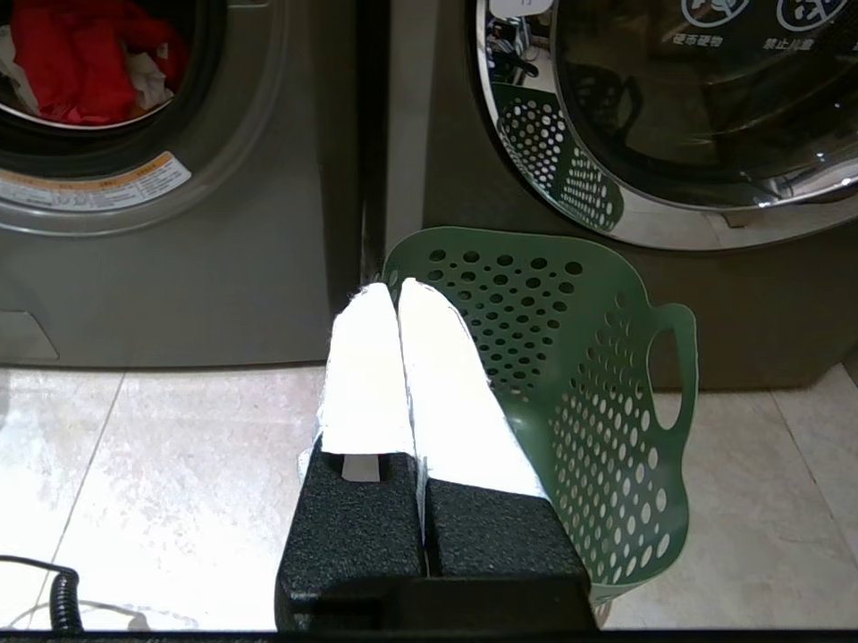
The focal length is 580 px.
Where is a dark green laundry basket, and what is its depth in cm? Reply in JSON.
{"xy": [546, 293], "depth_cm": 70.6}
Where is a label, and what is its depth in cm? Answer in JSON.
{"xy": [121, 190], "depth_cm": 69.6}
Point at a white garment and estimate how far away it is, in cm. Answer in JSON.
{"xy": [2, 50], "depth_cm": 79.7}
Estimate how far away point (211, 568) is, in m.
0.728
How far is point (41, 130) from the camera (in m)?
0.732
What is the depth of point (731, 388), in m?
0.877
